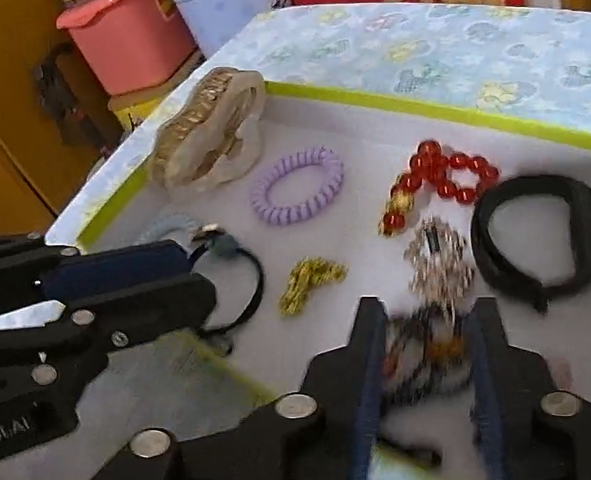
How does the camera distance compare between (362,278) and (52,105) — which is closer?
(362,278)

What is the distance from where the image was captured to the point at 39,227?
865 millimetres

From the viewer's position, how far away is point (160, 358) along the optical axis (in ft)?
0.776

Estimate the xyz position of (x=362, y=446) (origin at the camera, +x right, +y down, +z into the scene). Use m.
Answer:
(0.010, 0.036, 0.079)

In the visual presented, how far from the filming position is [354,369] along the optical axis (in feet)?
0.313

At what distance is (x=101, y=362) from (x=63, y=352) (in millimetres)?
14

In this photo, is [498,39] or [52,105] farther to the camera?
[52,105]

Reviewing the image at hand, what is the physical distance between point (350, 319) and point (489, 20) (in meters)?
0.256

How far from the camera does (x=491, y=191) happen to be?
0.651ft

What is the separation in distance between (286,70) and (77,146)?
0.708 metres

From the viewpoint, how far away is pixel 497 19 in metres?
0.312

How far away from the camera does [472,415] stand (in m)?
0.153

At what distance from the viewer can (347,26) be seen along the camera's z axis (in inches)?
15.09

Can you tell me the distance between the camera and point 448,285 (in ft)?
0.632

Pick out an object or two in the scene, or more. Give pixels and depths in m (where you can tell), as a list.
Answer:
- braided bracelet [430, 349]
- pink tub [129, 44]: 0.811 m

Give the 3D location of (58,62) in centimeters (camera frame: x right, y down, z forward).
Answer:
(-49.5, -32.6, 83.5)

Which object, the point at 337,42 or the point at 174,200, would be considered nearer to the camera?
the point at 174,200

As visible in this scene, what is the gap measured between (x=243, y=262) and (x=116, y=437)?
0.375 ft
